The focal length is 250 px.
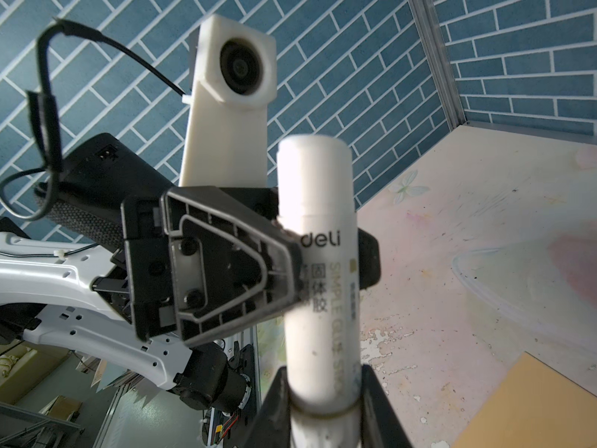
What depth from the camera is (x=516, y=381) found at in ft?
0.841

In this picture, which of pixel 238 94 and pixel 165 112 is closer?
pixel 238 94

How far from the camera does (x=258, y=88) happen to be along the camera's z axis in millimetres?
138

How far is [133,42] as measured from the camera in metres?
0.517

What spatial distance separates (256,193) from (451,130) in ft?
2.495

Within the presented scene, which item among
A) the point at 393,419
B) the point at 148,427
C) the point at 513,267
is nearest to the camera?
the point at 393,419

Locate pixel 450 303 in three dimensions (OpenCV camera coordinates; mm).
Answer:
(232, 113, 360)

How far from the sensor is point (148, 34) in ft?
1.694

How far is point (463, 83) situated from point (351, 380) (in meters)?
0.762

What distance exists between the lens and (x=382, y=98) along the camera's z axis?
0.637m

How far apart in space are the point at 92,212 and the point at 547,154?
63.7cm

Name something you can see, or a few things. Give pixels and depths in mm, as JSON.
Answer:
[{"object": "glue stick", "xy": [316, 174], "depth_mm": 73}]

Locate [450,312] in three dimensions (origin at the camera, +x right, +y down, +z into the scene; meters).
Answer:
(0.227, 0.123, 0.351)

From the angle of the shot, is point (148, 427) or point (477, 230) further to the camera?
point (148, 427)

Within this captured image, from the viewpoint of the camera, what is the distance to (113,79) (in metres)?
0.534

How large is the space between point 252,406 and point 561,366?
46.5 cm

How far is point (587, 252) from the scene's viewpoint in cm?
28.9

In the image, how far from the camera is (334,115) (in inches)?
24.90
